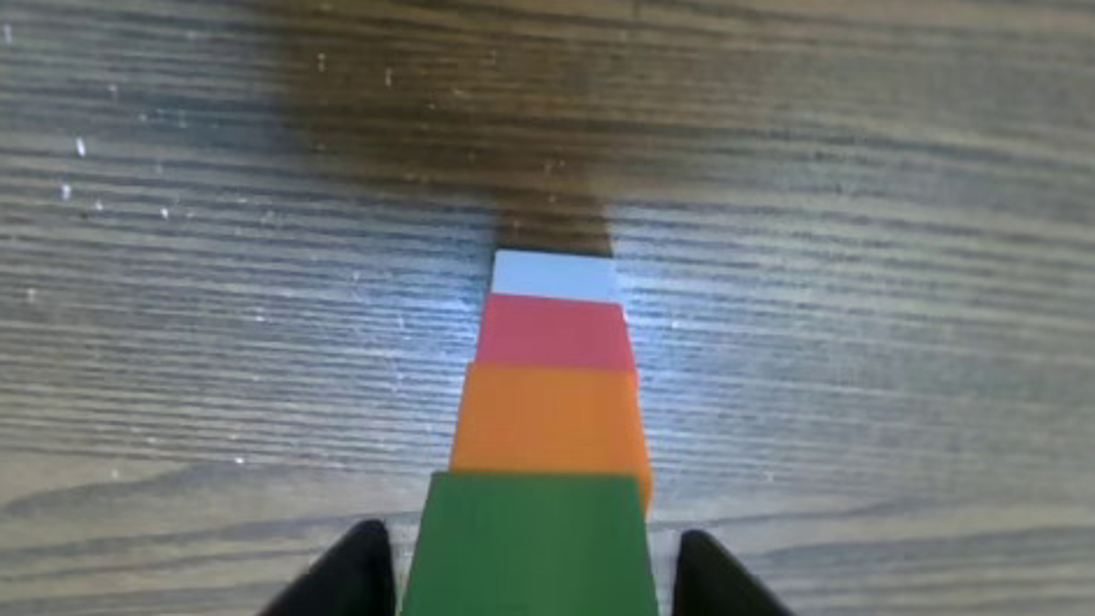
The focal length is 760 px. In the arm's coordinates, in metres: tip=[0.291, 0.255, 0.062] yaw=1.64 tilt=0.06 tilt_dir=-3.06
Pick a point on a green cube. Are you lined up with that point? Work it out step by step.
Green cube: pixel (531, 568)
Where the gripper would land: (531, 564)
Gap right in the image ≈ 0.000 m
Gap up in the image ≈ 0.011 m
Image right, in the arm's axes = (cos(yaw), sin(yaw)) = (cos(1.64), sin(1.64)) = (-0.069, 0.998)
Image up, in the arm's axes = (-sin(yaw), cos(yaw)) = (-0.998, -0.069)
Move = gap right * image right + gap up * image up = 0.000 * (-0.069, 0.998) + 0.011 * (-0.998, -0.069) = (-0.011, -0.001) m
New position = tip + move = (0.291, 0.255) + (-0.011, -0.001) = (0.280, 0.254) m
Distance to move = sqrt((-0.011)^2 + (-0.001)^2) = 0.011 m
Lined up (within 0.02 m)? 0.011 < 0.02, so yes
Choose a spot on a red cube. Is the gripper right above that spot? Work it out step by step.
Red cube: pixel (552, 333)
Where the gripper would land: (531, 564)
Gap right in the image ≈ 0.002 m
Gap up in the image ≈ 0.015 m
Image right, in the arm's axes = (cos(yaw), sin(yaw)) = (cos(1.64), sin(1.64)) = (-0.069, 0.998)
Image up, in the arm's axes = (-sin(yaw), cos(yaw)) = (-0.998, -0.069)
Move = gap right * image right + gap up * image up = 0.002 * (-0.069, 0.998) + 0.015 * (-0.998, -0.069) = (-0.015, 0.001) m
New position = tip + move = (0.291, 0.255) + (-0.015, 0.001) = (0.276, 0.256) m
Distance to move = sqrt((-0.015)^2 + 0.001^2) = 0.015 m
Lined up (within 0.02 m)? 0.015 < 0.02, so yes
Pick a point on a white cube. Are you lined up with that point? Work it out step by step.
White cube: pixel (552, 275)
Where the gripper would land: (531, 564)
Gap right in the image ≈ 0.003 m
Gap up in the image ≈ 0.015 m
Image right, in the arm's axes = (cos(yaw), sin(yaw)) = (cos(1.64), sin(1.64)) = (-0.069, 0.998)
Image up, in the arm's axes = (-sin(yaw), cos(yaw)) = (-0.998, -0.069)
Move = gap right * image right + gap up * image up = 0.003 * (-0.069, 0.998) + 0.015 * (-0.998, -0.069) = (-0.015, 0.002) m
New position = tip + move = (0.291, 0.255) + (-0.015, 0.002) = (0.276, 0.257) m
Distance to move = sqrt((-0.015)^2 + 0.002^2) = 0.015 m
Lined up (within 0.02 m)? 0.015 < 0.02, so yes
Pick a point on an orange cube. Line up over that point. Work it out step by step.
Orange cube: pixel (549, 421)
Where the gripper would land: (531, 564)
Gap right in the image ≈ 0.002 m
Gap up in the image ≈ 0.013 m
Image right, in the arm's axes = (cos(yaw), sin(yaw)) = (cos(1.64), sin(1.64)) = (-0.069, 0.998)
Image up, in the arm's axes = (-sin(yaw), cos(yaw)) = (-0.998, -0.069)
Move = gap right * image right + gap up * image up = 0.002 * (-0.069, 0.998) + 0.013 * (-0.998, -0.069) = (-0.013, 0.001) m
New position = tip + move = (0.291, 0.255) + (-0.013, 0.001) = (0.278, 0.256) m
Distance to move = sqrt((-0.013)^2 + 0.001^2) = 0.013 m
Lined up already (within 0.02 m)? 0.013 < 0.02, so yes
